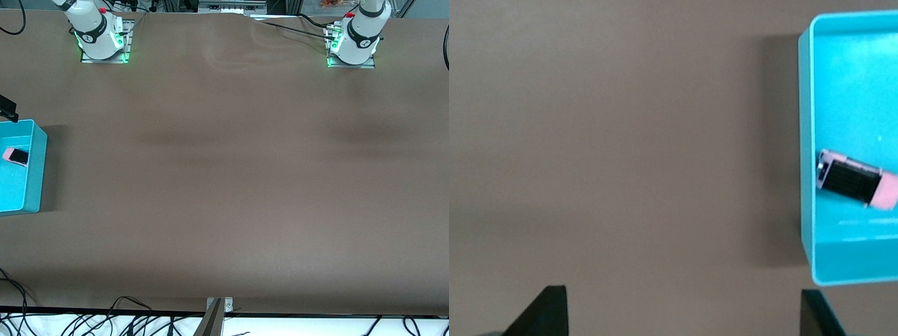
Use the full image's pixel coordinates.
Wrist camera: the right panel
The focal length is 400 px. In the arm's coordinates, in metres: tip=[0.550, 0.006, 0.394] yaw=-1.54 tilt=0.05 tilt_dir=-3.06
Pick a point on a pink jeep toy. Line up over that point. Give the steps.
Pink jeep toy: at (860, 180)
Going straight down, the gripper lands at: (701, 148)
Gap right in the image ≈ 0.205 m
Gap up in the image ≈ -0.035 m
Image right, in the arm's axes = (cos(yaw), sin(yaw)) = (cos(-1.54), sin(-1.54)) = (0.031, -1.000)
Image up, in the arm's axes = (-sin(yaw), cos(yaw)) = (1.000, 0.031)
Move = gap right * image right + gap up * image up = 0.205 * (0.031, -1.000) + (-0.035) * (1.000, 0.031) = (-0.029, -0.206) m
Target = tip + move = (0.550, 0.006) + (-0.029, -0.206) = (0.521, -0.200) m
Distance to move = sqrt((-0.029)^2 + (-0.206)^2) = 0.208 m
Already lined up (within 0.02 m)? 0.208 >= 0.02, so no
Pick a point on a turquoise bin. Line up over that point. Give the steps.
Turquoise bin: at (805, 152)
Going straight down, the gripper lands at: (701, 148)
Gap right in the image ≈ 0.131 m
Gap up in the image ≈ 0.003 m
Image right, in the arm's axes = (cos(yaw), sin(yaw)) = (cos(-1.54), sin(-1.54)) = (0.031, -1.000)
Image up, in the arm's axes = (-sin(yaw), cos(yaw)) = (1.000, 0.031)
Move = gap right * image right + gap up * image up = 0.131 * (0.031, -1.000) + 0.003 * (1.000, 0.031) = (0.007, -0.131) m
Target = tip + move = (0.550, 0.006) + (0.007, -0.131) = (0.557, -0.125) m
Distance to move = sqrt(0.007^2 + (-0.131)^2) = 0.131 m
Already lined up (within 0.02 m)? 0.131 >= 0.02, so no
